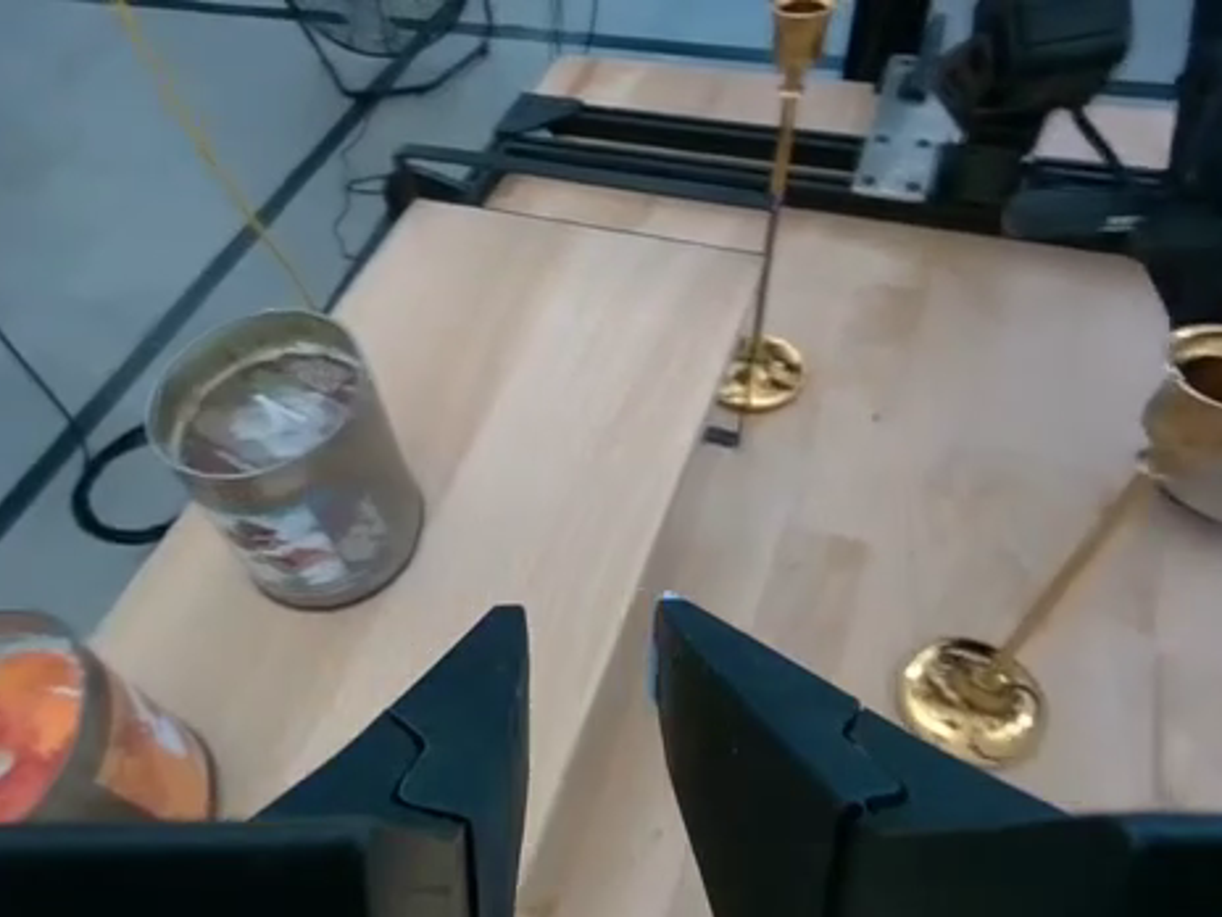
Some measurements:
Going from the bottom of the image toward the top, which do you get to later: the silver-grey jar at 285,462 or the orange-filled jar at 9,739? The silver-grey jar.
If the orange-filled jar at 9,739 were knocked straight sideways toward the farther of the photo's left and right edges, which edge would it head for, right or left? Right.
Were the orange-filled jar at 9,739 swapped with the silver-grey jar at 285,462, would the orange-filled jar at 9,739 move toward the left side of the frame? No.
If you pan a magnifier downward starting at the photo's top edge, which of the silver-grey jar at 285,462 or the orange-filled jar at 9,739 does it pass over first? The silver-grey jar.
